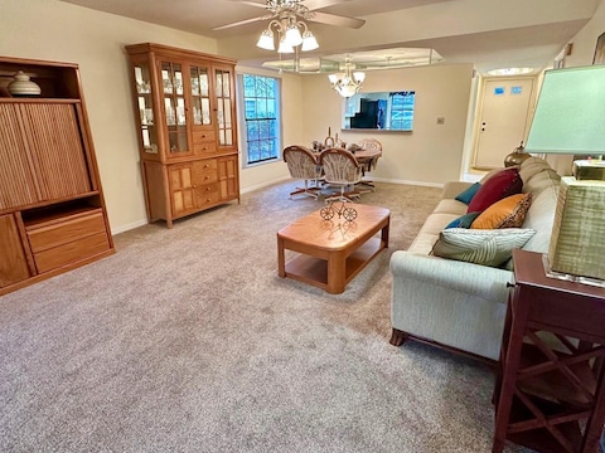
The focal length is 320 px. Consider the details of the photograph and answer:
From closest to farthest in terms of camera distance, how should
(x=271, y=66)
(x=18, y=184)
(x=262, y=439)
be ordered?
1. (x=262, y=439)
2. (x=18, y=184)
3. (x=271, y=66)

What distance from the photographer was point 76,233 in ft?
9.51

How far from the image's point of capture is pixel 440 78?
210 inches

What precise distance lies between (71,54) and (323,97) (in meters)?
4.46

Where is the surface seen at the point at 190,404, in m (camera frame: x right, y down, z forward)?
(-0.53, 0.84, 1.62)

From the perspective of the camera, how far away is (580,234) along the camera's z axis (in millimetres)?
1077

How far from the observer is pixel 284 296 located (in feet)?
8.18

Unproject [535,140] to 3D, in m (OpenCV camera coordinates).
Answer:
(0.76, -0.29, 1.04)

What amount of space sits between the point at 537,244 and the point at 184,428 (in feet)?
5.96

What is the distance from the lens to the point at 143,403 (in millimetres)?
1634

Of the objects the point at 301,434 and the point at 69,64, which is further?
the point at 69,64

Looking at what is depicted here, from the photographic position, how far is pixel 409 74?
5533mm

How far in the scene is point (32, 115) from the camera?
2.47 m

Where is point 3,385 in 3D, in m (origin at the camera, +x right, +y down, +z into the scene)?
(-1.55, 0.81, 1.75)

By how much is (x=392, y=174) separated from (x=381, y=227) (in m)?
3.74

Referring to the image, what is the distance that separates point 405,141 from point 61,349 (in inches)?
226

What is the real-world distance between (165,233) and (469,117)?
5.35 metres

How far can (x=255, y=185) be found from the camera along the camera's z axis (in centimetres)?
596

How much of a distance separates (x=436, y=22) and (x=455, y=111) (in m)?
2.73

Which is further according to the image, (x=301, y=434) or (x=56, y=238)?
(x=56, y=238)

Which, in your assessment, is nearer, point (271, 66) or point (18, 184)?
point (18, 184)

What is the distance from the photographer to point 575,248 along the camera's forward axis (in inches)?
43.4

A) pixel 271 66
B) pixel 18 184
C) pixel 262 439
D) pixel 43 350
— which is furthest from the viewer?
pixel 271 66
